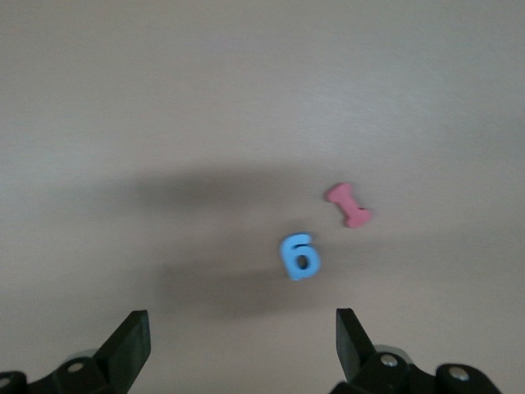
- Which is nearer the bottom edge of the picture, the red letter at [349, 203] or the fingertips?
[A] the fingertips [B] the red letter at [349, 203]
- A
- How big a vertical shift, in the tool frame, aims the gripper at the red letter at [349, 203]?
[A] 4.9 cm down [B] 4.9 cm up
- B
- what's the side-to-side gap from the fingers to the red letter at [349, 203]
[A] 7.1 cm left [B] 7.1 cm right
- B
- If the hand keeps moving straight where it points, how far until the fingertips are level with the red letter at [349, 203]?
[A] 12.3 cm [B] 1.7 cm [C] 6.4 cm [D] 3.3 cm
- C
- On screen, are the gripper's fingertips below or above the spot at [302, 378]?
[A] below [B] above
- B
